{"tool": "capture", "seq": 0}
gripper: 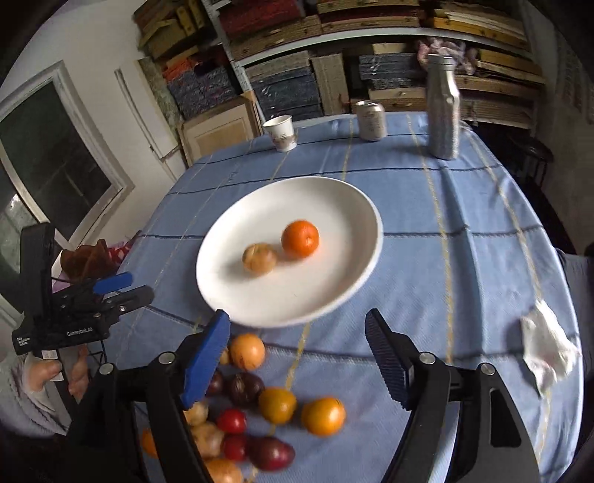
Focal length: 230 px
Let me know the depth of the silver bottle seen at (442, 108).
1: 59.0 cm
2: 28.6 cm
2

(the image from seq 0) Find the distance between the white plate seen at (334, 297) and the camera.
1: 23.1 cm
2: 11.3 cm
1

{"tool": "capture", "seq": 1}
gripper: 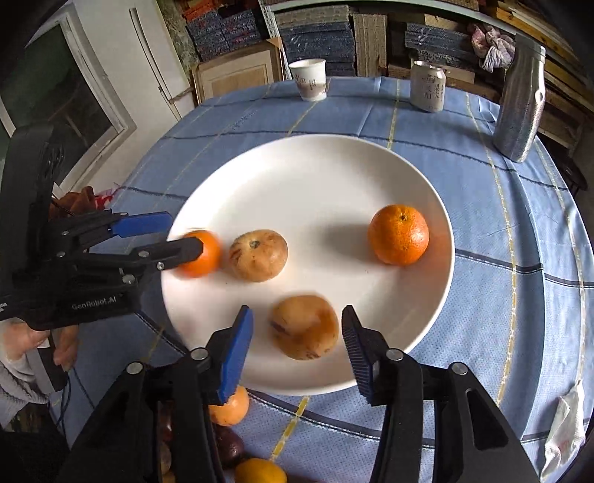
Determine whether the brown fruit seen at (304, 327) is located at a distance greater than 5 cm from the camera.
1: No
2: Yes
2

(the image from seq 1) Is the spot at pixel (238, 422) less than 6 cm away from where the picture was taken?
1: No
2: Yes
1

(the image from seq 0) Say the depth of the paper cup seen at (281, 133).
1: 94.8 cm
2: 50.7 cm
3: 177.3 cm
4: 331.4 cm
2

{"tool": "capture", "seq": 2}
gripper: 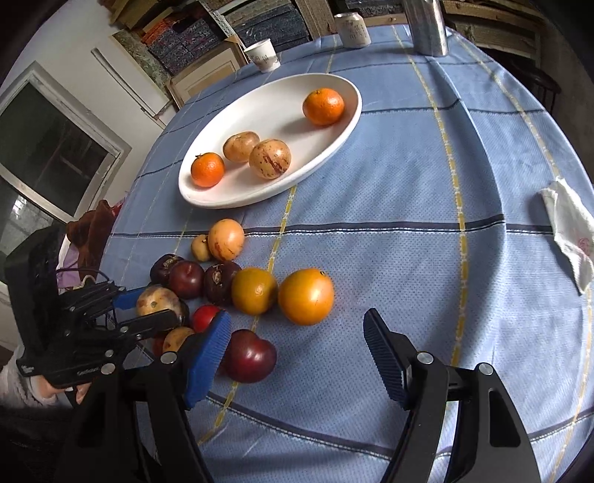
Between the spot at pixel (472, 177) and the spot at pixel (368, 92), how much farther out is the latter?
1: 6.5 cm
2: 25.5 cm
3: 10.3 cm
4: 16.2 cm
3

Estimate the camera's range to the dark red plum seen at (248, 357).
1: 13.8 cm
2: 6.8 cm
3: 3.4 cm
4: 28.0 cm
1

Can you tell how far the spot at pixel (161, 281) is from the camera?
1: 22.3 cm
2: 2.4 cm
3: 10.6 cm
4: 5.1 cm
1

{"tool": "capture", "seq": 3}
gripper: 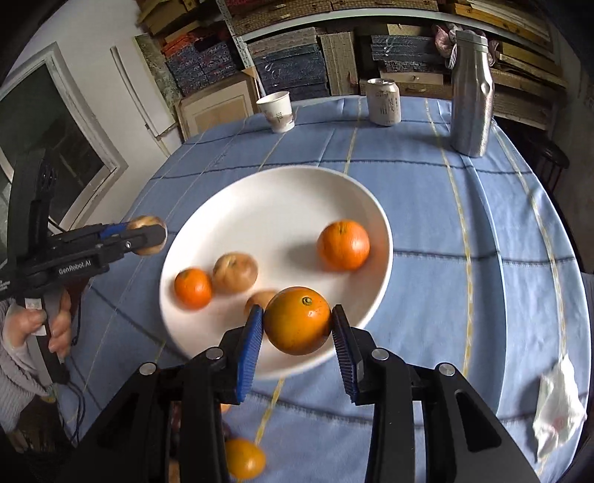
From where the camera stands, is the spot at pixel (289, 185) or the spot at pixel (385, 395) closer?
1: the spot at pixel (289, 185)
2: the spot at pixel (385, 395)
2

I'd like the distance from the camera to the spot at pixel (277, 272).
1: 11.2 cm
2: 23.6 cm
2

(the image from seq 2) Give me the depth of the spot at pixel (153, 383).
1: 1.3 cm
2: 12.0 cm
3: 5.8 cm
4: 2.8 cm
3

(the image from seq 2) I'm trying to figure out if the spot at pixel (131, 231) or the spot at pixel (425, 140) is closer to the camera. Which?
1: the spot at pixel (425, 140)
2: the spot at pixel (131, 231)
1

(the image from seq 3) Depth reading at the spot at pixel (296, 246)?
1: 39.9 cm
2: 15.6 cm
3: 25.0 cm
3

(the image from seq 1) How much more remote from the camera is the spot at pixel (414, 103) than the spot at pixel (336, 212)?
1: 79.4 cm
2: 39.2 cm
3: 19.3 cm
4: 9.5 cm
4

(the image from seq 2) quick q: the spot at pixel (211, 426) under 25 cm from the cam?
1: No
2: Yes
2

